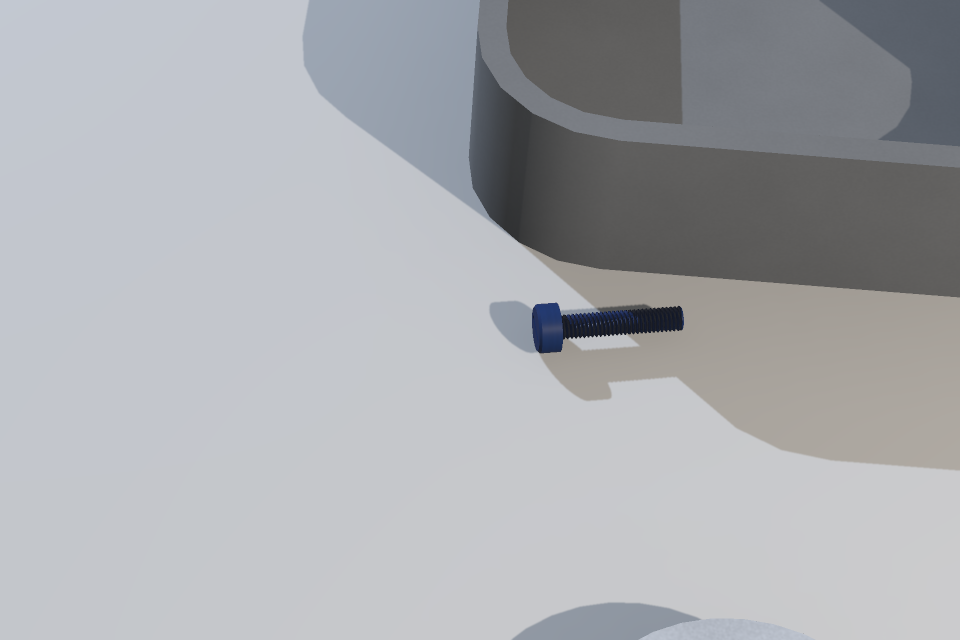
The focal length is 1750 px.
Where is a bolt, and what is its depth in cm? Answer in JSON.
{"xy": [598, 324], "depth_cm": 40.1}
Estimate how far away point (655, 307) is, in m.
0.41
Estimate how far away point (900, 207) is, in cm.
39.9
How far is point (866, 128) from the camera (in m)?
0.45
